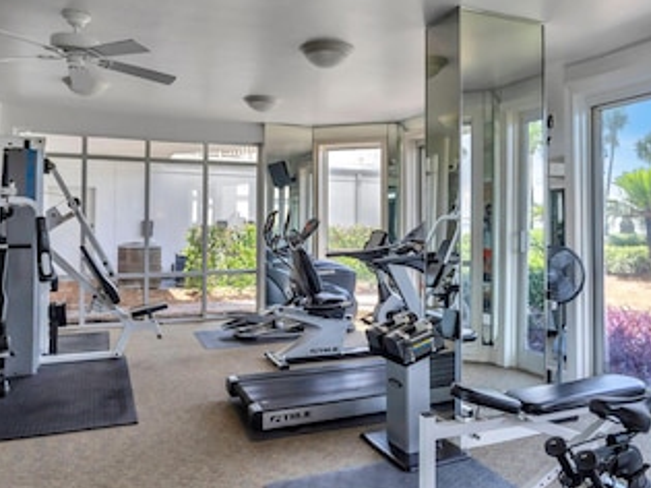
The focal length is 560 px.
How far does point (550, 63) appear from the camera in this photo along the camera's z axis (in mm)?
4401

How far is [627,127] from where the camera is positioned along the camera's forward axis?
4.16 metres

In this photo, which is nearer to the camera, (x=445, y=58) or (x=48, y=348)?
(x=445, y=58)

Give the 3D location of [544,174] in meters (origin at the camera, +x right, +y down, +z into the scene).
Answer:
(1.58, -0.51, 3.95)

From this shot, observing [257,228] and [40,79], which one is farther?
[257,228]

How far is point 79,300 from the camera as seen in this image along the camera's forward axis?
720cm

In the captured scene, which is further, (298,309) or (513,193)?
(298,309)

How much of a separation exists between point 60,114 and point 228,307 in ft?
10.8

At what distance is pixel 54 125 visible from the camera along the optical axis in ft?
22.6

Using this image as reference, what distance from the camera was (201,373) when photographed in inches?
196

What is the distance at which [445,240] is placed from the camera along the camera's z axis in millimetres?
3558

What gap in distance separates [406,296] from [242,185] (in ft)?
14.8

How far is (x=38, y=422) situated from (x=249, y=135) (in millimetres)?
4764

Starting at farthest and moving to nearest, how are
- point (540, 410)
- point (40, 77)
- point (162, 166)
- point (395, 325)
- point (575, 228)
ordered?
point (162, 166) → point (40, 77) → point (575, 228) → point (395, 325) → point (540, 410)

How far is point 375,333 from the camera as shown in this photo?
315cm

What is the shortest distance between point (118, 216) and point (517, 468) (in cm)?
597

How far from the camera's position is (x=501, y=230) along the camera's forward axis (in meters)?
4.27

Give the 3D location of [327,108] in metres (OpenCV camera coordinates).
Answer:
(0.04, -1.64, 6.61)

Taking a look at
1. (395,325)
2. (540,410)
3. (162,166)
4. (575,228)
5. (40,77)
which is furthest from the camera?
(162,166)

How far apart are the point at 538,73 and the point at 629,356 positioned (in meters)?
2.27

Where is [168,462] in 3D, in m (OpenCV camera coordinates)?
(-0.85, 1.18, 3.19)

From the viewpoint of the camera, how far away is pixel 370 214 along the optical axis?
8.21m

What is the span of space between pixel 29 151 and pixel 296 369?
10.4ft
